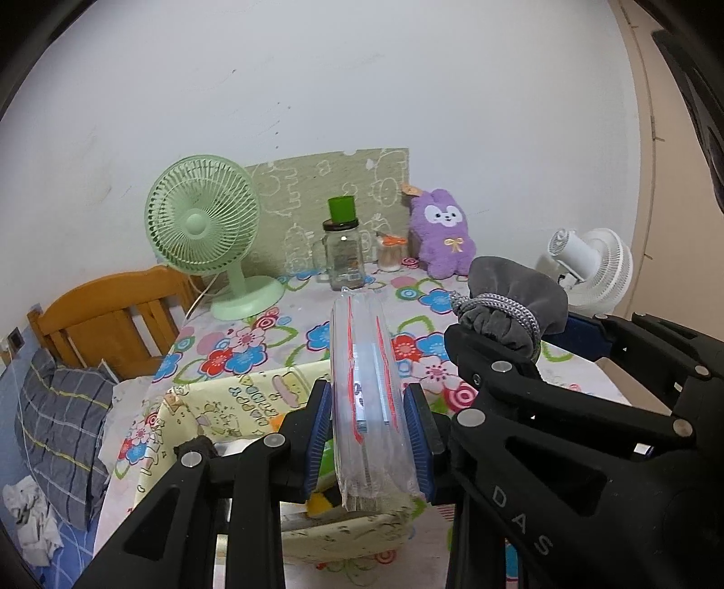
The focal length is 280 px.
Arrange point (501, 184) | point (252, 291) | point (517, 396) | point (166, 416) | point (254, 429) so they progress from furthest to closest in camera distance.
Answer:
point (501, 184) → point (252, 291) → point (254, 429) → point (166, 416) → point (517, 396)

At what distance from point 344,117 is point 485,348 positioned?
2.032ft

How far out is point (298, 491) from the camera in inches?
2.42

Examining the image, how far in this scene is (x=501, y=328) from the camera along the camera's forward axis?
0.103 meters

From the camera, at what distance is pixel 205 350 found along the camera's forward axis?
0.434 metres

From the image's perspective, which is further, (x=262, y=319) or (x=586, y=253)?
(x=586, y=253)

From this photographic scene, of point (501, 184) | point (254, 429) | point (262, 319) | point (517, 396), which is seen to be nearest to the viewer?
point (517, 396)

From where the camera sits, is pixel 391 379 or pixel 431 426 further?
pixel 391 379

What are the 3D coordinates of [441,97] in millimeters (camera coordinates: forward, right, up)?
(500, 185, 528)

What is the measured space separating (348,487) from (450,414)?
0.758ft

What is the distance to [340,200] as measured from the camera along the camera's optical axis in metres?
0.489

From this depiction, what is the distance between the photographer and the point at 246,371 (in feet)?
1.253

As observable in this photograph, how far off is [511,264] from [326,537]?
0.570 ft

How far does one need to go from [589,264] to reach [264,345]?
83.2cm

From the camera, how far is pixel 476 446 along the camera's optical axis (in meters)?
0.053

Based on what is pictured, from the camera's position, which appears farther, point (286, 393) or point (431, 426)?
point (286, 393)

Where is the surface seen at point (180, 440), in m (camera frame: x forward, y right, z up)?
(0.202, -0.174, -0.116)

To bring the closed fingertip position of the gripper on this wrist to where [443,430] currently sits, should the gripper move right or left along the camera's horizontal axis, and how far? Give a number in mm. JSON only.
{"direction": "right", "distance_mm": 24}

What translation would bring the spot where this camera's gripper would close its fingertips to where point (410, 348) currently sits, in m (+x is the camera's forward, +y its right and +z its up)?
(0.268, 0.066, -0.011)

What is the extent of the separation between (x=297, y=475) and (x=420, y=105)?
0.715 metres

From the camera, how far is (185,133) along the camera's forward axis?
0.443m

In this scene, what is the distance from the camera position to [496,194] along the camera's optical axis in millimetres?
651

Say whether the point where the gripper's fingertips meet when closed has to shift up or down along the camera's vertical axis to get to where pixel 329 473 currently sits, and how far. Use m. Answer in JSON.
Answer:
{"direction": "down", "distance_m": 0.082}

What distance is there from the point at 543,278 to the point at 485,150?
2.185 ft

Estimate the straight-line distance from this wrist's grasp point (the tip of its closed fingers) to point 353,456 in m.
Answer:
0.041

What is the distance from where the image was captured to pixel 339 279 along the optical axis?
56.0 centimetres

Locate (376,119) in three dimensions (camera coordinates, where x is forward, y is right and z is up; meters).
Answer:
(0.520, 0.027, 0.447)
